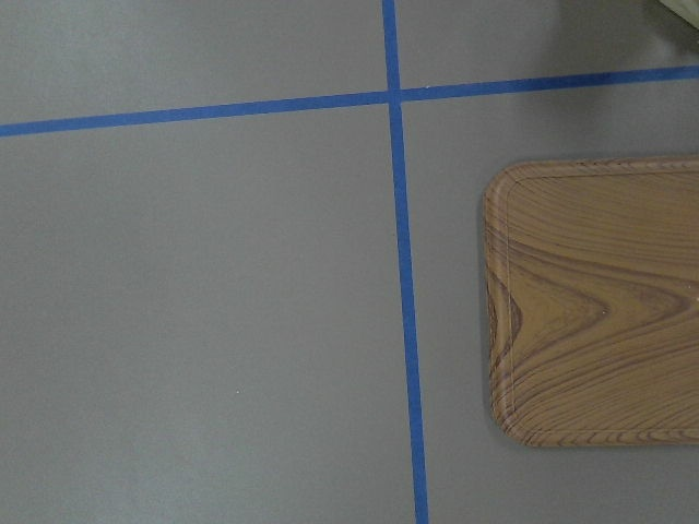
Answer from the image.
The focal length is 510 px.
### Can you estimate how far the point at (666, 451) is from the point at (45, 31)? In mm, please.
About 608 millimetres apart.

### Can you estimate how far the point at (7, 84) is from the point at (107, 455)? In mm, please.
About 325 millimetres apart.

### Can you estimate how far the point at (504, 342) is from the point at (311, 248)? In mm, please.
About 166 millimetres apart.

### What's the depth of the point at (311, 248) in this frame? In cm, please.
40.9 centimetres from the camera.

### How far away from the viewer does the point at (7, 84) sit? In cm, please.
That's 42.8 centimetres.

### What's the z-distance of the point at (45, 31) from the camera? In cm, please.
42.6 centimetres.

